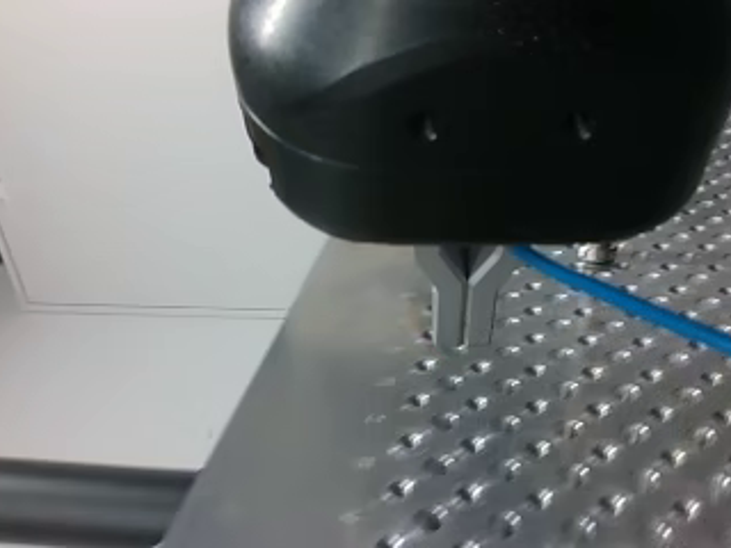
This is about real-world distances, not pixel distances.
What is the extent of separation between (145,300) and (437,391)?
56.09 inches

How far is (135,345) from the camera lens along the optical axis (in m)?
1.474

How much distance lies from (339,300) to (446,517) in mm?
126

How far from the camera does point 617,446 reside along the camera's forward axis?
20.9 cm

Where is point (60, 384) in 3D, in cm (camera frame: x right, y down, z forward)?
(-58.3, 21.4, 137.4)

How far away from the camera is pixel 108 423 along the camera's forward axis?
125.8 centimetres

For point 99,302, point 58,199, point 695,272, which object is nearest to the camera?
point 695,272

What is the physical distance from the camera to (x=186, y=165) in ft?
4.522

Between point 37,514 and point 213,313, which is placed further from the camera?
point 213,313

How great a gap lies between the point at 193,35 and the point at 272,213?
1.149ft

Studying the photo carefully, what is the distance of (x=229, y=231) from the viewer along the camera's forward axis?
144.1cm

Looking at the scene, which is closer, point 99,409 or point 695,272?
point 695,272

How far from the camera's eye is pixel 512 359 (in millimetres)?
251

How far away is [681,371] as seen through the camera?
23.8 centimetres

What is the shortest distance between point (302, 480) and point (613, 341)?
0.127 meters

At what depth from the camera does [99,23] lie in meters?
1.271

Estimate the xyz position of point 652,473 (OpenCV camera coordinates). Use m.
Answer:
(0.084, 0.059, 0.198)
